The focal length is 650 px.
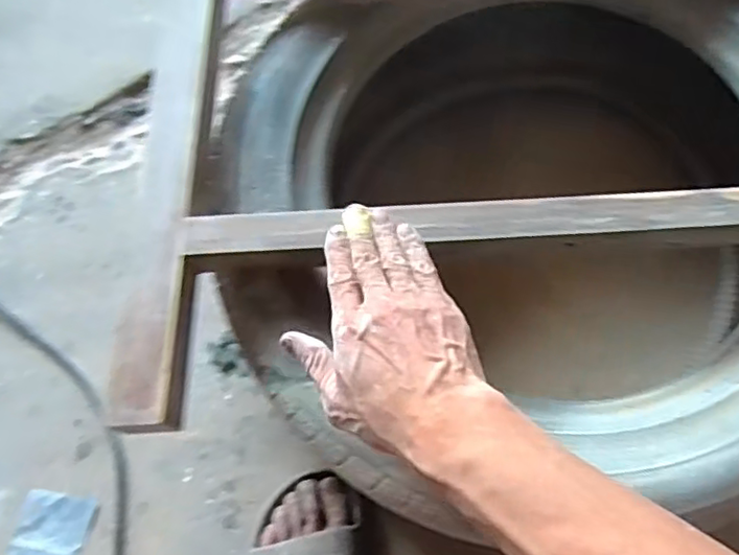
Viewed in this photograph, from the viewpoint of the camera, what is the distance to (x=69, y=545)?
2.193 ft

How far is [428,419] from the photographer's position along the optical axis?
0.349 m

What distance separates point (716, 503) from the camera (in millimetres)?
425

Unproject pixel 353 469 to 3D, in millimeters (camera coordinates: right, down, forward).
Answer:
(-10, 134, 469)

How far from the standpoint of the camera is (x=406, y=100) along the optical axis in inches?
31.96

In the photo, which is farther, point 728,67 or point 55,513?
point 55,513

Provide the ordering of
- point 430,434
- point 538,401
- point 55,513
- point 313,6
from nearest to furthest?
1. point 430,434
2. point 538,401
3. point 313,6
4. point 55,513

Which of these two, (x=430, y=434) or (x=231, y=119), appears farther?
(x=231, y=119)

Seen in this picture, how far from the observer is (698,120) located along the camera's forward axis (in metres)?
0.743

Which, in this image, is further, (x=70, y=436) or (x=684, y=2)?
(x=70, y=436)

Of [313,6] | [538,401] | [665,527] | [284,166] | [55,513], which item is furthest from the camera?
[55,513]

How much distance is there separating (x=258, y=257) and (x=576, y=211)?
0.241 metres

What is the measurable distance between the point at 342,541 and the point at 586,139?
1.845 feet

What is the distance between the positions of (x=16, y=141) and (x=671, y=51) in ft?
2.622

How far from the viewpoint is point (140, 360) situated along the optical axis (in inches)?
18.19

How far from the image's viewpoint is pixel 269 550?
599 millimetres

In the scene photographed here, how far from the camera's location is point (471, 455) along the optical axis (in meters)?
0.322

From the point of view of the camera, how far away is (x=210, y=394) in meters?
0.700

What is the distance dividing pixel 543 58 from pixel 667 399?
50.3 cm

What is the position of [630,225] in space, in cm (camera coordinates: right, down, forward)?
(18.6, -3.7, 44.5)

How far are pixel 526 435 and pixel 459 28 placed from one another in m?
0.613

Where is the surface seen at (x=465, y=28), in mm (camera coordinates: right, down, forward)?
(121, -314, 794)

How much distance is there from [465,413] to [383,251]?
14.6cm
